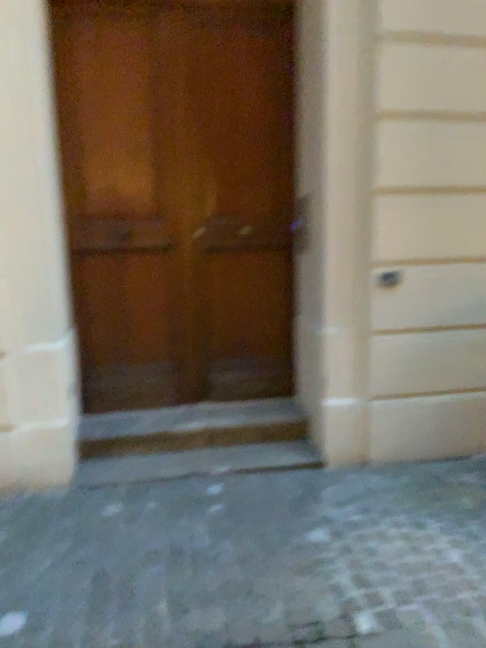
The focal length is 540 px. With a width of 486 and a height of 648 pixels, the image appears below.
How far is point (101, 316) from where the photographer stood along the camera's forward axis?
3279mm

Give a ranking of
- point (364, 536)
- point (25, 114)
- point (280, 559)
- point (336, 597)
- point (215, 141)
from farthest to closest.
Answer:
point (215, 141) > point (25, 114) > point (364, 536) > point (280, 559) > point (336, 597)

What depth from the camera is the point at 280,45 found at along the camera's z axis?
3.24 meters

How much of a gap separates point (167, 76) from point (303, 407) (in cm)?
214

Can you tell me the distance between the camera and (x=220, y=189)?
3314 mm

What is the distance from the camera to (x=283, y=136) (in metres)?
3.34

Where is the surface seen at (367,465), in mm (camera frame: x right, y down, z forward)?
(710, 845, 3076)

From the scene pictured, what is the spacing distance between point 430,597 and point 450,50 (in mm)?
2550

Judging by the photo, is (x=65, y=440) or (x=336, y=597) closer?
(x=336, y=597)

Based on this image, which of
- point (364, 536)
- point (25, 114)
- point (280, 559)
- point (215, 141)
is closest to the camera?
point (280, 559)

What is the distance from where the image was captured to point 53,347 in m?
2.72

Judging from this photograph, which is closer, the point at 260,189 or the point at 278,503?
the point at 278,503

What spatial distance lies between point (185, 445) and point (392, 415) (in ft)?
3.98

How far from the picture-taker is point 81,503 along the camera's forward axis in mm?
2619

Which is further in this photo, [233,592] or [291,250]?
[291,250]

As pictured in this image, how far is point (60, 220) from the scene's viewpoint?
2.72 m

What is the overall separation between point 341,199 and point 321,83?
0.61 meters

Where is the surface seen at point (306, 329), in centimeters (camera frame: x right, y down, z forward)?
(39, 7, 328)

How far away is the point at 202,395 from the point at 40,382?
1080mm

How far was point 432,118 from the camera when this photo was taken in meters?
2.84

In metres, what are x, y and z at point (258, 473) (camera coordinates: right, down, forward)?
(0.09, 0.85, 2.94)

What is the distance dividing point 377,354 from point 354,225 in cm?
73

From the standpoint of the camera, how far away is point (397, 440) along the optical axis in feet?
10.2
